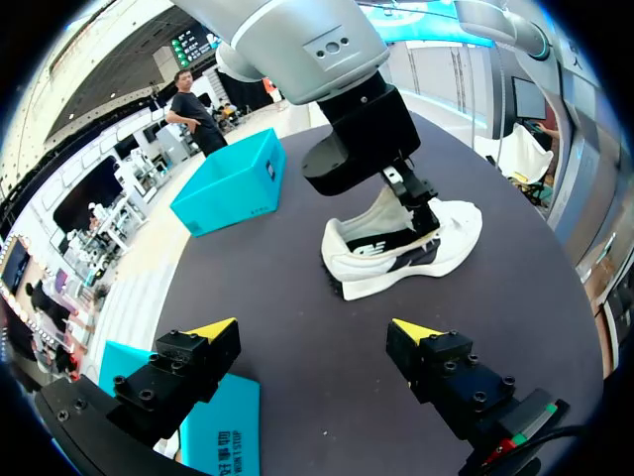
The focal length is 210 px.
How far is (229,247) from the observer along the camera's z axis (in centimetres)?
50.0

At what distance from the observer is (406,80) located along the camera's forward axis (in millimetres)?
3669

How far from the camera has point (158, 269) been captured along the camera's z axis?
2025 millimetres

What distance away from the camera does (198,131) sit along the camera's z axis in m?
1.68

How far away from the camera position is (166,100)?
15.247 feet

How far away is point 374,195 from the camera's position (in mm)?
464

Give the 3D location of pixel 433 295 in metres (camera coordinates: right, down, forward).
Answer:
(0.179, 0.079, 0.275)

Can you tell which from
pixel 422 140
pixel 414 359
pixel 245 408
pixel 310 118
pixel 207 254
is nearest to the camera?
pixel 414 359

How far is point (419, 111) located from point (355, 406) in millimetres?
4215

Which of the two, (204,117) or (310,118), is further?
(310,118)

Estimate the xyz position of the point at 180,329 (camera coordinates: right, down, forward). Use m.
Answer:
(-0.298, 0.192, 0.367)

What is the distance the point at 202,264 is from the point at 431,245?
0.52 meters

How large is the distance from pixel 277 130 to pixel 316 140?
3.95 meters

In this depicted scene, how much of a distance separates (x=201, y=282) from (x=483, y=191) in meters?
0.71

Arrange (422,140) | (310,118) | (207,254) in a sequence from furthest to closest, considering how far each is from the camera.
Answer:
1. (310,118)
2. (422,140)
3. (207,254)

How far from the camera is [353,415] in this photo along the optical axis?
199mm

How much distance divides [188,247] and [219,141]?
1.81 m

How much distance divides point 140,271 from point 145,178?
424.5 cm

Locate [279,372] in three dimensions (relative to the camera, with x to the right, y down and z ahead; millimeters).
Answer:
(-53, 192, 267)

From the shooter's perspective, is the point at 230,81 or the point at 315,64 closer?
the point at 315,64

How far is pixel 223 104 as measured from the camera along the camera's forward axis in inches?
231.41

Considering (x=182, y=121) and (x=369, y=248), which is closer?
(x=369, y=248)

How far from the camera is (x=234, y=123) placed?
6132mm
